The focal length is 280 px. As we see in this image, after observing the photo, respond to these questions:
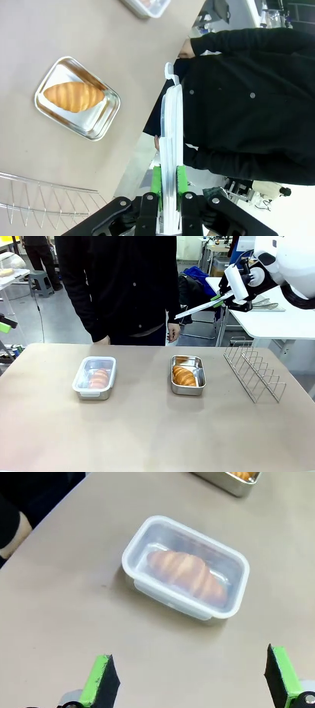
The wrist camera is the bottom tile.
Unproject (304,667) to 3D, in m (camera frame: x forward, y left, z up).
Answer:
(0.443, -0.265, -0.146)

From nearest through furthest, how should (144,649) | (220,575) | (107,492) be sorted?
(144,649) → (220,575) → (107,492)

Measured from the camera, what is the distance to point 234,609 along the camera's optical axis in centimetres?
40.5

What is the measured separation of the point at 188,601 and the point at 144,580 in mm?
71

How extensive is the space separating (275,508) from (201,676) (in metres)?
0.474

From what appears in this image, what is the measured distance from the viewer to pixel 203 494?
1.974 feet

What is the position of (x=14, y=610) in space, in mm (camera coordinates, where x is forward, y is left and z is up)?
(391, 223, -33)

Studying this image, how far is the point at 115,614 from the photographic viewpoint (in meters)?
0.425

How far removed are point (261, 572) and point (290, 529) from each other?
18.4 centimetres

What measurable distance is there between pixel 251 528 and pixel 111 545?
31.0 cm

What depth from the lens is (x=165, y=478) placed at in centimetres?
60.2

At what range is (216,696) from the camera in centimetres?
39.2

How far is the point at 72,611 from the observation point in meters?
0.412

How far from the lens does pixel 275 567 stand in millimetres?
540

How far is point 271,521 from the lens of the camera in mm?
612

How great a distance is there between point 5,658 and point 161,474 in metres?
0.501

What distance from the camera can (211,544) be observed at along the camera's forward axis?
453 millimetres

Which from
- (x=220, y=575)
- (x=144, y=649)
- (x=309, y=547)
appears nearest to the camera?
(x=144, y=649)

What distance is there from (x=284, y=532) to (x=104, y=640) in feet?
1.578

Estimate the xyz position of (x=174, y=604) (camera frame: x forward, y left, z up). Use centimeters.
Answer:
(42.7, -2.6, -2.3)

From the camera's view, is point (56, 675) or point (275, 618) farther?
point (275, 618)

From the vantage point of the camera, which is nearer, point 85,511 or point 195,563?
point 195,563

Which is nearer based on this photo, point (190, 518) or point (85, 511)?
point (85, 511)
